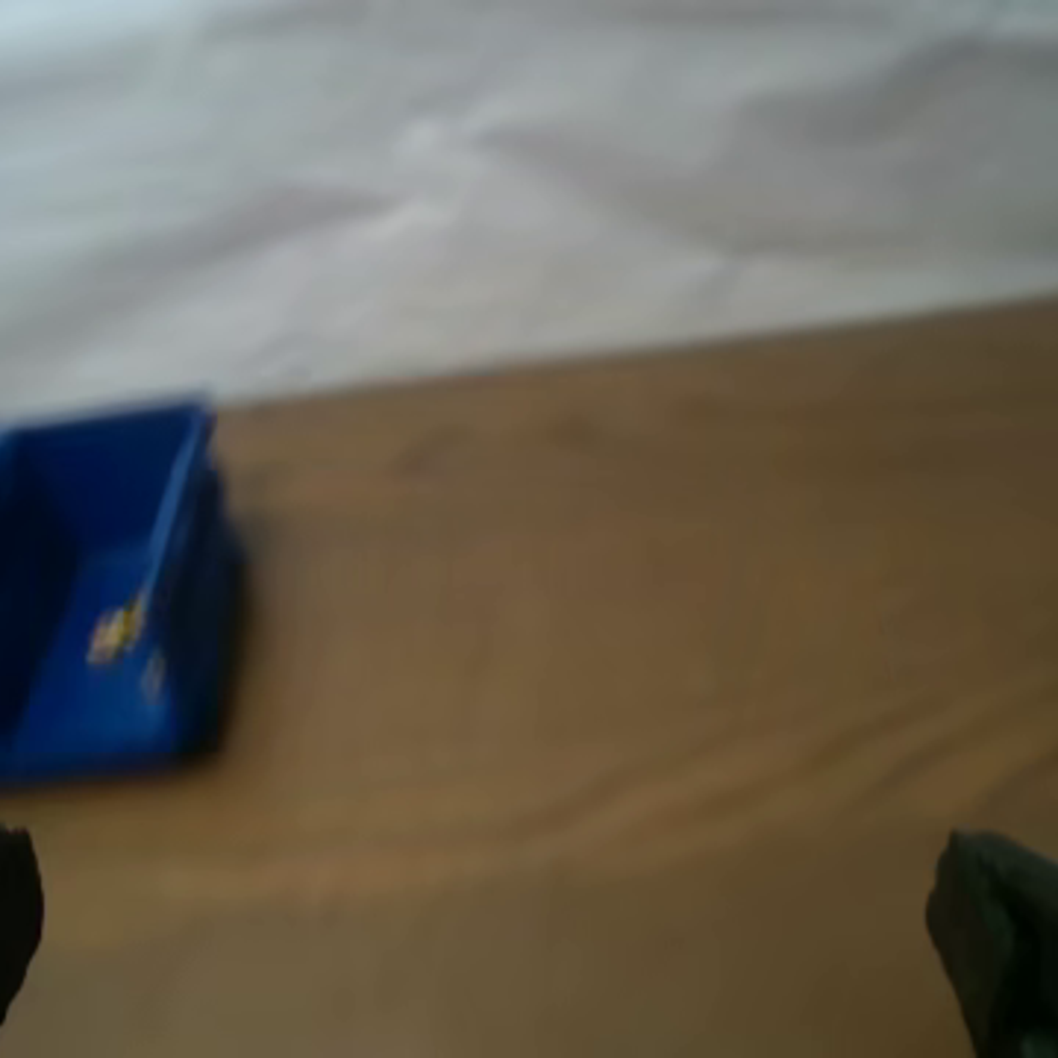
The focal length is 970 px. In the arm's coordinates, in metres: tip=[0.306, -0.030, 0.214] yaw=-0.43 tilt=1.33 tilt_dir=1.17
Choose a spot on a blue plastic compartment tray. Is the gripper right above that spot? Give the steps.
Blue plastic compartment tray: pixel (60, 518)
Where the gripper would land: below the image
Offset right in the image ≈ -0.232 m
Offset up in the image ≈ 0.287 m
Image right, in the arm's axes = (cos(yaw), sin(yaw)) = (cos(-0.43), sin(-0.43)) = (0.909, -0.417)
Image up, in the arm's axes = (-sin(yaw), cos(yaw)) = (0.417, 0.909)
Move = offset right × image right + offset up × image up = -0.232 × (0.909, -0.417) + 0.287 × (0.417, 0.909) = (-0.091, 0.358) m
Target = tip + move = (0.306, -0.030) + (-0.091, 0.358) = (0.215, 0.328) m
Distance to move = √((-0.091)² + 0.358²) = 0.369 m
Lined up (within 0.02 m)? 0.369 ≥ 0.02, so no
